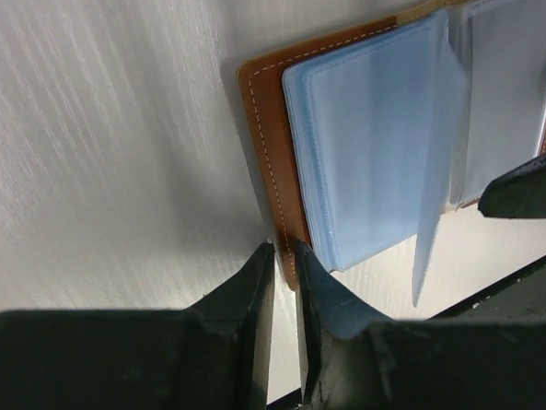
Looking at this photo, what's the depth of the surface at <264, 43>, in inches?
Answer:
Roughly 4.3 inches from the viewpoint.
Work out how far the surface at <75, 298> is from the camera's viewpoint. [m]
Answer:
The camera is 0.124 metres from the surface at <75, 298>.
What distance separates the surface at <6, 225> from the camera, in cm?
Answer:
It's roughly 10.4 centimetres from the lens.
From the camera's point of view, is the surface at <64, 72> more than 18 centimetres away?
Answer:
no
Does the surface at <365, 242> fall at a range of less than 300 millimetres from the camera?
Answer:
yes
